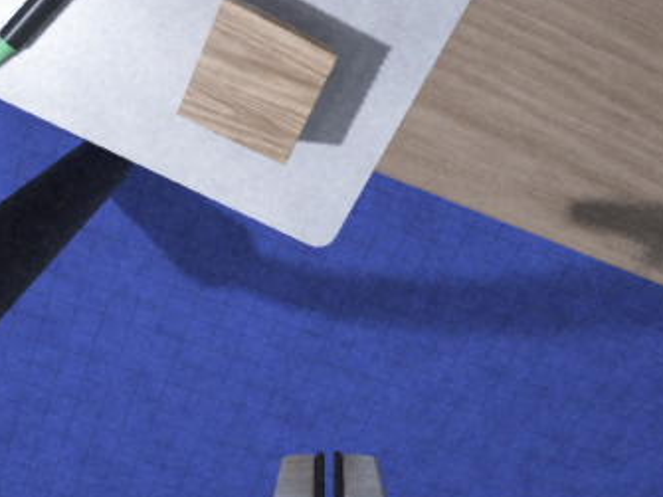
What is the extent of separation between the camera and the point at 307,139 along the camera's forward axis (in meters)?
0.352

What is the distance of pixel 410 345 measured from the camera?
125.0 cm

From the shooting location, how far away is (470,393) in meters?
1.300

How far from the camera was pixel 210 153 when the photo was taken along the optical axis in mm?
352

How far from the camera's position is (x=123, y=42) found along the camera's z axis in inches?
12.90

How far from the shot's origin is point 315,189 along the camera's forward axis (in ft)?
1.192

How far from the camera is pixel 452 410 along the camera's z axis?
1.315 m

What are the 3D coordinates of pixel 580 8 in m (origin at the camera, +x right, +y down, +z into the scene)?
(0.129, -0.124, 0.335)

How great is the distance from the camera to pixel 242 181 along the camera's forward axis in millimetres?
359

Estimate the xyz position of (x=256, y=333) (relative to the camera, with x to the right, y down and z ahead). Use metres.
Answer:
(-0.149, 0.166, 1.221)

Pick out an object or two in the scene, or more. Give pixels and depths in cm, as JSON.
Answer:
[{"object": "block", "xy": [256, 80], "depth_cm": 28.5}]
